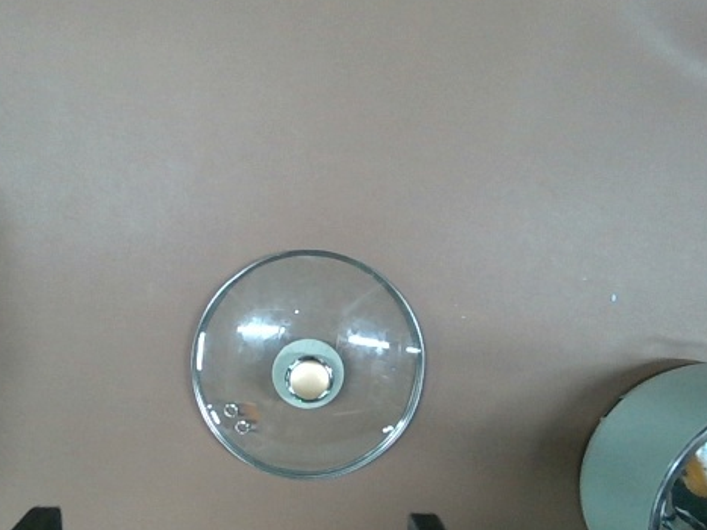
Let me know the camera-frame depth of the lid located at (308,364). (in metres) 0.556 metres
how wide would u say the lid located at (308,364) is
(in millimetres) 238 millimetres
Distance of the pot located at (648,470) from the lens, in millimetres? 504 millimetres
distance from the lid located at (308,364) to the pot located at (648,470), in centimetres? 31.0 centimetres
